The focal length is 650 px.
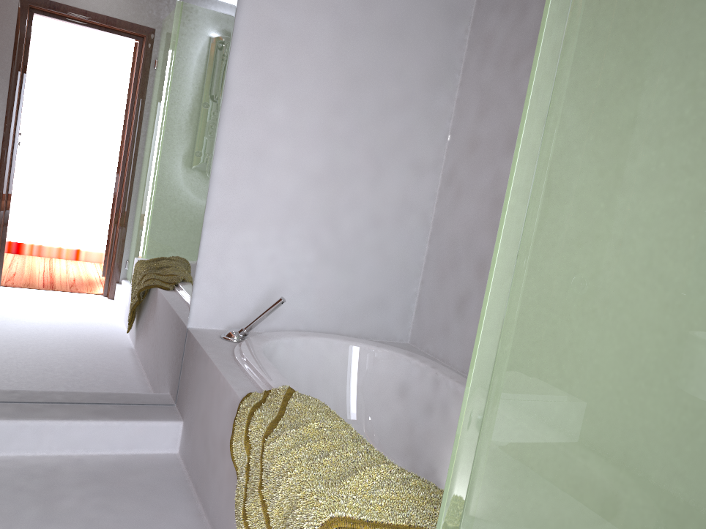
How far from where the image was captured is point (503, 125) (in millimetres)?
2632

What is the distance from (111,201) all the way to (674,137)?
6.80 ft

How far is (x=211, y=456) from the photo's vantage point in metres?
2.10

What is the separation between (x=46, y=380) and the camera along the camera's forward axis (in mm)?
2411

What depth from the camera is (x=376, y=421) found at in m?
2.69

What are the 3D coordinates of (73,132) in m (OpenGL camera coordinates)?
(-0.99, 0.47, -2.31)

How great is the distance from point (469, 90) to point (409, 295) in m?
0.97

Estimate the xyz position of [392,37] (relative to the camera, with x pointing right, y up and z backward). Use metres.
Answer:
(0.17, 0.97, -2.78)

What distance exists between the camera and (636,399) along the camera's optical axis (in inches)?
30.1

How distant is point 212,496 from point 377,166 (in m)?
1.52

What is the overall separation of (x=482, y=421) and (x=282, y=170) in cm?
185

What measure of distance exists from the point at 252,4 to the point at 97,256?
1127mm

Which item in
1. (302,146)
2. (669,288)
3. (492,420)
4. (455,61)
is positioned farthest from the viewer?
(455,61)

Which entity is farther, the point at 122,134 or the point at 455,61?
the point at 455,61

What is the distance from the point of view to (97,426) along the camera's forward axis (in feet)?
7.75

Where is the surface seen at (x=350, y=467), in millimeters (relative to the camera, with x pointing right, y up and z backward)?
(-6, -453, -1446)

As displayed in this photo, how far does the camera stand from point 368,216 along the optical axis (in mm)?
2878

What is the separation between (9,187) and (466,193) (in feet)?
5.79

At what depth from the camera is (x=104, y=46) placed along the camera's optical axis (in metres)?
2.30

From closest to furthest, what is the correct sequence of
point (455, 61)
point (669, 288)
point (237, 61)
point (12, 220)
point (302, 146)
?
1. point (669, 288)
2. point (12, 220)
3. point (237, 61)
4. point (302, 146)
5. point (455, 61)

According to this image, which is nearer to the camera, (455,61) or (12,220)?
(12,220)

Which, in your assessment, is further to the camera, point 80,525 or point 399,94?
point 399,94

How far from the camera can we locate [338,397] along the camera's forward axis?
2718 millimetres
